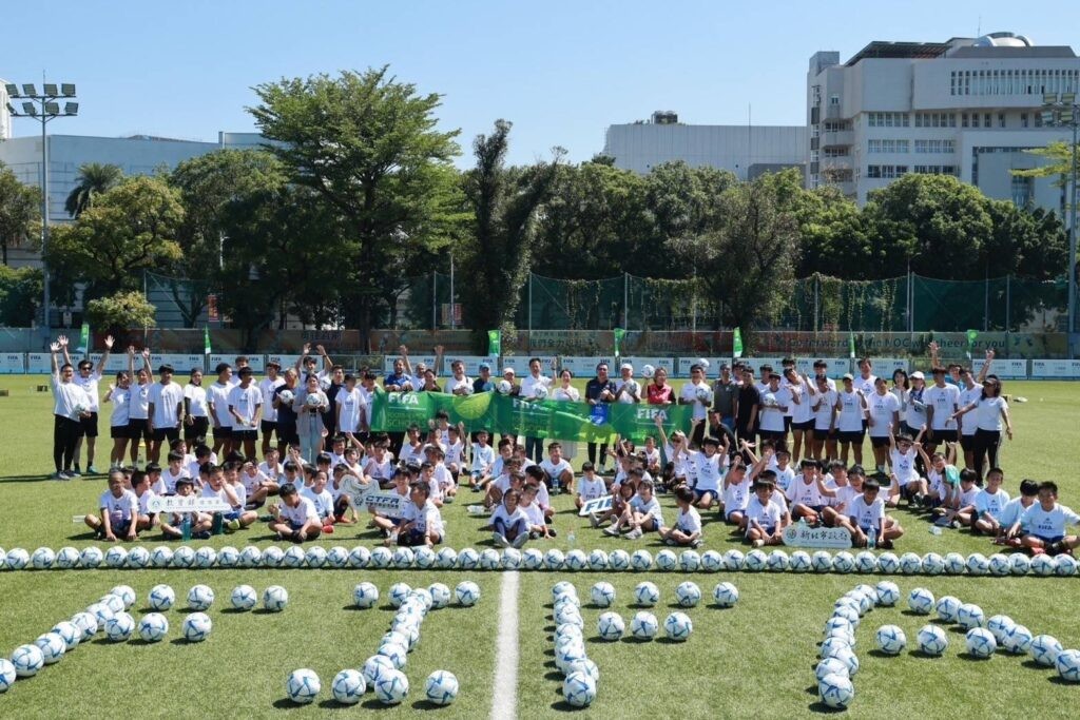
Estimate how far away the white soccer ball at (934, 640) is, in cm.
951.6
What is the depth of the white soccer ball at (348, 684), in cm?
821.1
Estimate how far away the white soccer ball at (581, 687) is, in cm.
823.4
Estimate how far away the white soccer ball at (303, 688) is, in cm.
824.2
